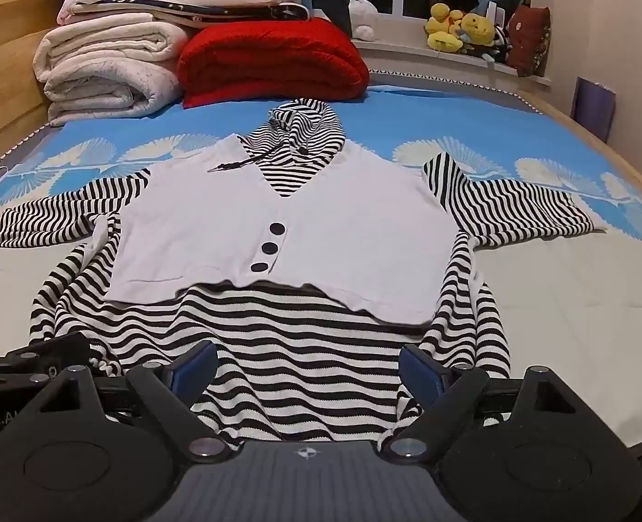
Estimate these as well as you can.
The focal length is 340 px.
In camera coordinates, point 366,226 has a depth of 46.1 cm.
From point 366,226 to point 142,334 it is 31.1 cm.
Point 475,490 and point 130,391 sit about 8.2 cm from each other.
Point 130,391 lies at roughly 7.4 cm from the camera.
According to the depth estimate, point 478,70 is 127.0 cm from the camera.
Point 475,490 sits 4.3 cm from the camera.
